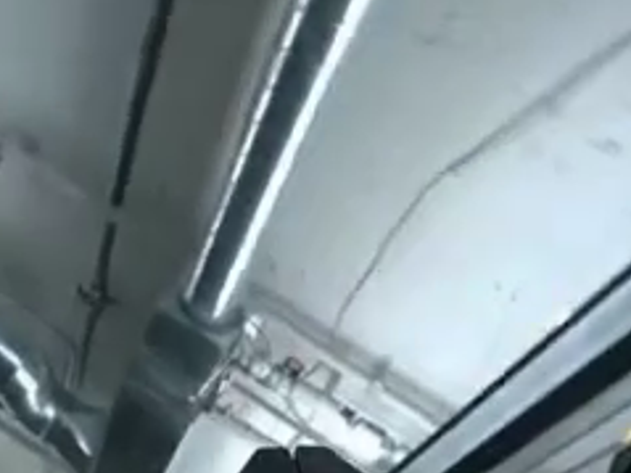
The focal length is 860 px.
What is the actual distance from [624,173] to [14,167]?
1.274 metres

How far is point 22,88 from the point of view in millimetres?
1730

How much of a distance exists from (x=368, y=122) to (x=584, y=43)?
35.4cm

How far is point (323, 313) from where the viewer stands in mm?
1737

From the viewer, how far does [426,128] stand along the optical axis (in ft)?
4.528

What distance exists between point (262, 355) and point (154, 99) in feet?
1.976

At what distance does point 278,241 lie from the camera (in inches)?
66.05

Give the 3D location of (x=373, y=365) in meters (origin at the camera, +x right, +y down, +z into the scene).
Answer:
(0.114, 0.265, 1.751)

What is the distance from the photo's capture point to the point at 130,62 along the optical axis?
1.565 meters

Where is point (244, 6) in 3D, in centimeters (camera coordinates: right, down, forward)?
(-11.7, -35.9, 139.0)

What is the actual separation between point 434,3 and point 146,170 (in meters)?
0.729

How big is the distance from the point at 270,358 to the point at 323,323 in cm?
17.6

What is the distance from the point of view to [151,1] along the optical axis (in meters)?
1.452

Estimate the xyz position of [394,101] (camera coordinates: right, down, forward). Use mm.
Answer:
(117, -204, 1374)

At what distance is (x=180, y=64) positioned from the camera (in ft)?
5.001

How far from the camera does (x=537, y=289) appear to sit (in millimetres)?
1468

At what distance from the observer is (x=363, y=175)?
149.2 cm
